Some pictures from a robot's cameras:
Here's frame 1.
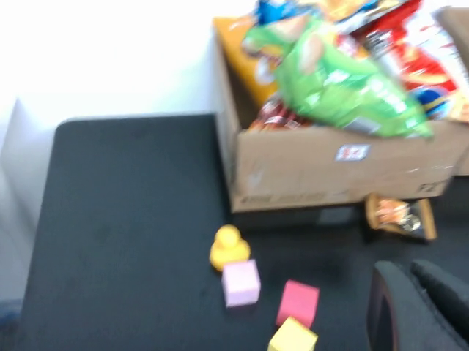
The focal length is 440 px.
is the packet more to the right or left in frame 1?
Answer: Right.
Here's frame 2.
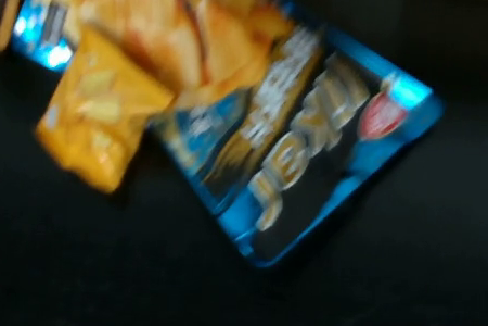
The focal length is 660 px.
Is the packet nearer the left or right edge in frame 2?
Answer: Left.
